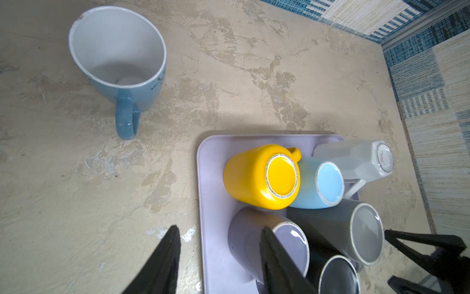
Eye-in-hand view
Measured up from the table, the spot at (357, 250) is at 116 millimetres.
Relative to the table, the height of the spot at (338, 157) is 61 millimetres.
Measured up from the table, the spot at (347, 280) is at 98 millimetres.
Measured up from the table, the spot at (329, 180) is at 106 millimetres.
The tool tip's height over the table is 175 millimetres.
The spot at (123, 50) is 54 millimetres above the table.
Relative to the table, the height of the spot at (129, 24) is 91 millimetres.
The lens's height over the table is 271 millimetres.
